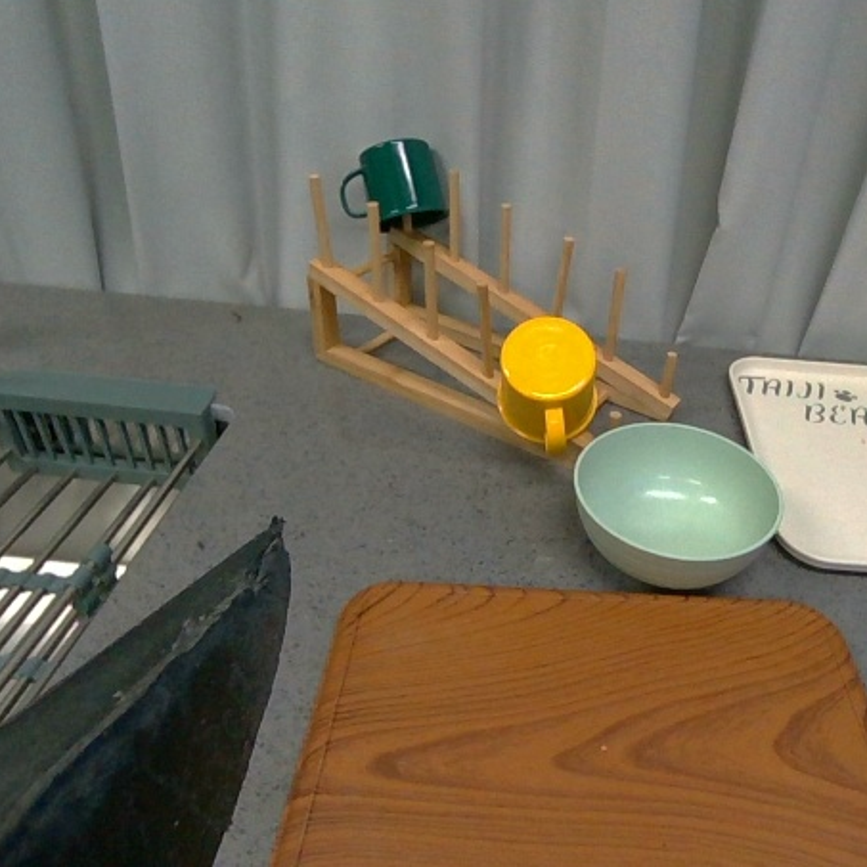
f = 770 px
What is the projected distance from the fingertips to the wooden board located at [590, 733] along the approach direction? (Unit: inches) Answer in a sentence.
Looking down the gripper's axis, the fingertips are behind the wooden board located at [590, 733] by 7.1 inches.
